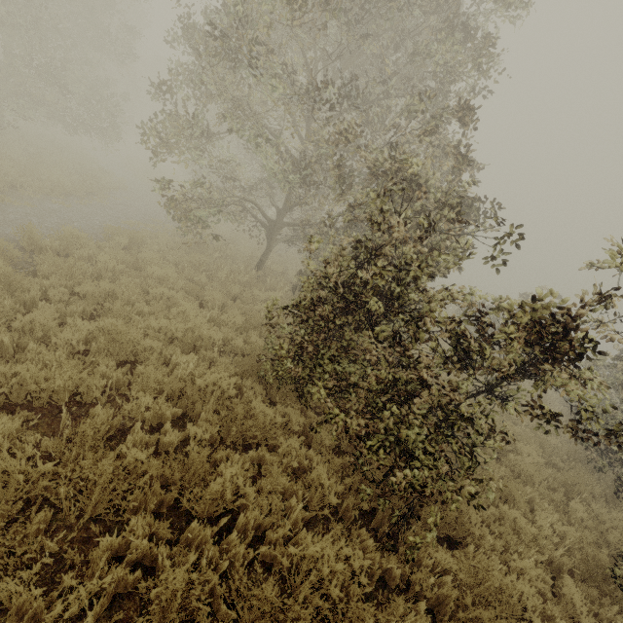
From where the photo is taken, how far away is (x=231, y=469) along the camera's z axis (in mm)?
3635

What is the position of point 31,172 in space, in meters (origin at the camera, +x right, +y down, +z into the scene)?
(-10.76, -5.33, 11.98)

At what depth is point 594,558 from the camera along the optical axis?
16.5ft

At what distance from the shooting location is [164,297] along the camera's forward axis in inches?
297

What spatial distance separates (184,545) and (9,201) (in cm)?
1174

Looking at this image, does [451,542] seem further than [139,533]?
Yes

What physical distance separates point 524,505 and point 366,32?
10059mm

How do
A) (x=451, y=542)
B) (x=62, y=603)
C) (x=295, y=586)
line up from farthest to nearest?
(x=451, y=542), (x=295, y=586), (x=62, y=603)

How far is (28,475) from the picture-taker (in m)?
3.25

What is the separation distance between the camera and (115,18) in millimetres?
29312

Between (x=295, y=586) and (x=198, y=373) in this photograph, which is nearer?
(x=295, y=586)

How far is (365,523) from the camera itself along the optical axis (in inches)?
179

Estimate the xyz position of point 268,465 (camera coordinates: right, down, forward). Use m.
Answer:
(-0.62, 2.19, 4.43)

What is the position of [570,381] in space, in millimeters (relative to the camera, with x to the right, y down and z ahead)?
(2320, 622, 2785)

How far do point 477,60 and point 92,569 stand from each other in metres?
10.7

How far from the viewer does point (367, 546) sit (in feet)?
13.2

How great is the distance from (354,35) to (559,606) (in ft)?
36.3

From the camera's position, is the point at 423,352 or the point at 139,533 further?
the point at 423,352

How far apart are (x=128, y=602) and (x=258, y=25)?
335 inches

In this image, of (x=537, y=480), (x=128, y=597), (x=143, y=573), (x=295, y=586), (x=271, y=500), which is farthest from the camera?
(x=537, y=480)

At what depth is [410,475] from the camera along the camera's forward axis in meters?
3.37

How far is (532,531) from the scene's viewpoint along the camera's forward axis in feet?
17.0
